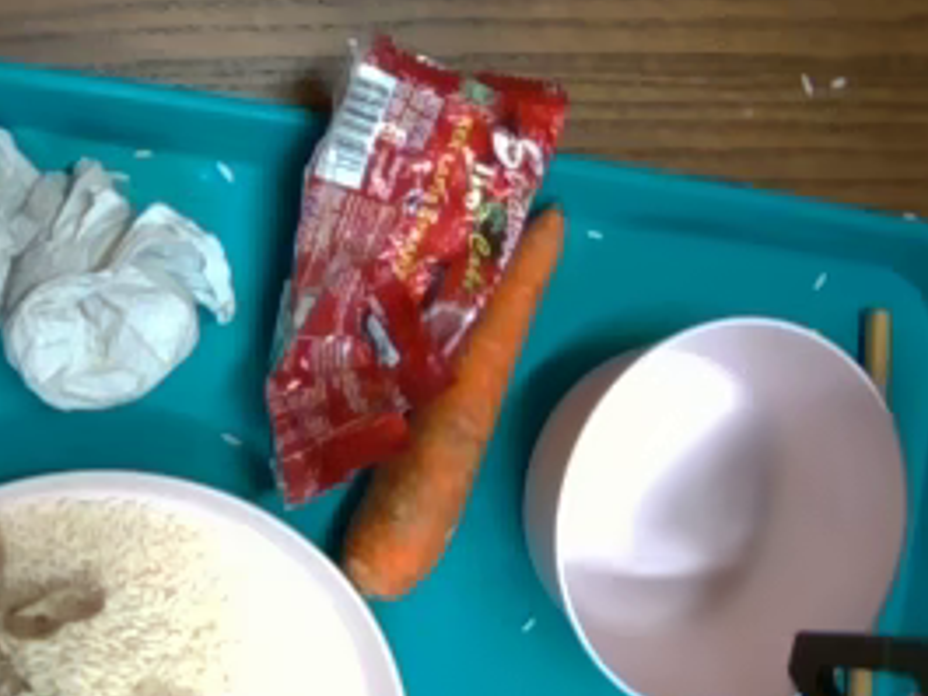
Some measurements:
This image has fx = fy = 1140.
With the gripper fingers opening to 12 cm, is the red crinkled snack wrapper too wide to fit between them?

no

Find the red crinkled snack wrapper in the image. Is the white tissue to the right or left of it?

left

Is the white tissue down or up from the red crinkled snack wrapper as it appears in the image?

down

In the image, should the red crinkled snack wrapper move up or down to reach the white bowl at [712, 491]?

down

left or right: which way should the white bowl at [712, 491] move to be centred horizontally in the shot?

left

